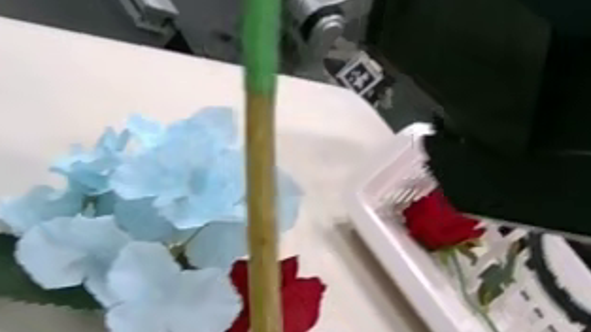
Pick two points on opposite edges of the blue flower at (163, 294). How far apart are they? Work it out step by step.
Physical span ≈ 5.6 cm
Edge pixels: (106, 317), (220, 272)
Span in the image = √((220 − 106)² + (317 − 272)²) = 123 px
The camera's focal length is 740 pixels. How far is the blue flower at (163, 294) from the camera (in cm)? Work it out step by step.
Distance = focal length × physical span / span in the image = 740 × 5.6 / 123 = 33.7 cm
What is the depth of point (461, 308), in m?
0.79
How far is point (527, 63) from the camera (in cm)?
15.4
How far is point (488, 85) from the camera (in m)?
0.15
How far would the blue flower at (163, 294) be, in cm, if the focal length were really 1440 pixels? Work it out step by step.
Distance = focal length × physical span / span in the image = 1440 × 5.6 / 123 = 65.6 cm
